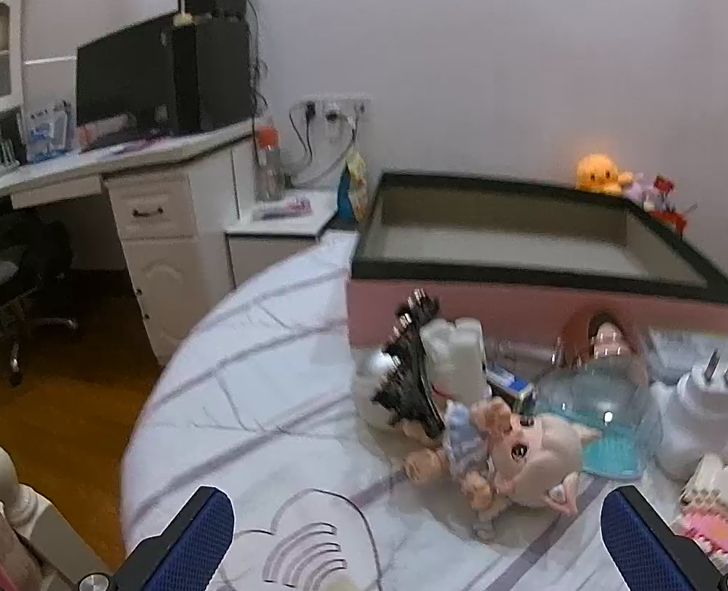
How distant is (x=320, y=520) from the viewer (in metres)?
0.16

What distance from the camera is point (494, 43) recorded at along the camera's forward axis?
4.014ft

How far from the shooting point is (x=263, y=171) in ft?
4.81

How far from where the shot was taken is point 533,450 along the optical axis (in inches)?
5.85

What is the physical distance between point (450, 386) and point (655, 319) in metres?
0.16

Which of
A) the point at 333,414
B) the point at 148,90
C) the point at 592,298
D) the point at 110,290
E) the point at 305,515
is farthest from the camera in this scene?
the point at 110,290

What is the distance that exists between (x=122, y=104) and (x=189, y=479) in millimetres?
1717

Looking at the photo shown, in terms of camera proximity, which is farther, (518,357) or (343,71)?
(343,71)

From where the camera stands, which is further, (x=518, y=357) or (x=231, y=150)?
(x=231, y=150)

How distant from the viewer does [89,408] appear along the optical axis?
1260mm

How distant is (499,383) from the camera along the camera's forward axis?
0.21 meters

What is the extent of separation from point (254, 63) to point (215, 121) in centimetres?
33.3

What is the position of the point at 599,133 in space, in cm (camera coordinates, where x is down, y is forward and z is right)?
(-57.0, 126.4, 75.6)

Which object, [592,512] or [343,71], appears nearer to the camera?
[592,512]

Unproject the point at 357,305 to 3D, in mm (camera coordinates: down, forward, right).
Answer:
(6, 266, -4)

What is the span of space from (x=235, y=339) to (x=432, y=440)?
0.520 feet

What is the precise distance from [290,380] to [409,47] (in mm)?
1373

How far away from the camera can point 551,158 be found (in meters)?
1.35

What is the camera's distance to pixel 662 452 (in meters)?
0.17

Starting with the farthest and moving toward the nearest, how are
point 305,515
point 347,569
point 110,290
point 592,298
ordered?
point 110,290, point 592,298, point 305,515, point 347,569

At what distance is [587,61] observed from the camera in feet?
3.83

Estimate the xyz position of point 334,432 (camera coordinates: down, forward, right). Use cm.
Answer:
(6.6, 21.0, -1.5)

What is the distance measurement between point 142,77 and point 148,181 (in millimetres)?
596
